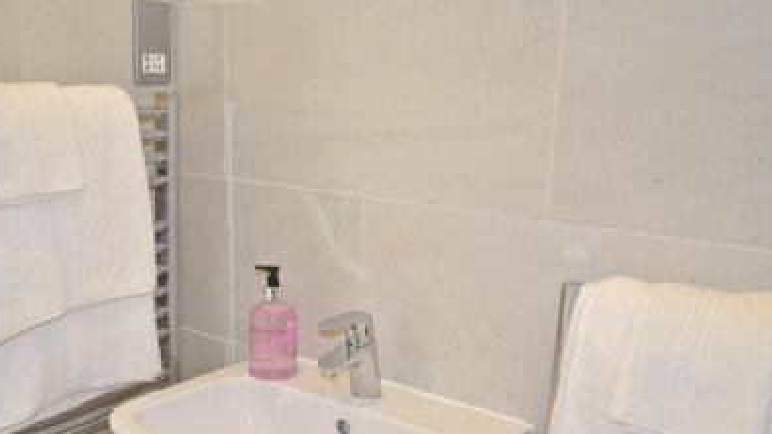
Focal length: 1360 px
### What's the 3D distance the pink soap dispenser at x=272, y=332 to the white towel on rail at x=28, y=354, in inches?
15.8 inches.

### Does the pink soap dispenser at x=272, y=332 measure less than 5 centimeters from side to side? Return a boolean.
False

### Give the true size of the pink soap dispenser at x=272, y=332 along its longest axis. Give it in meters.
0.191 meters.

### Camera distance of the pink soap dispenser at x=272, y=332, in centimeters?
226.5 centimeters.

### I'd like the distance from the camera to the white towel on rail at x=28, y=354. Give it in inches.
84.5 inches.

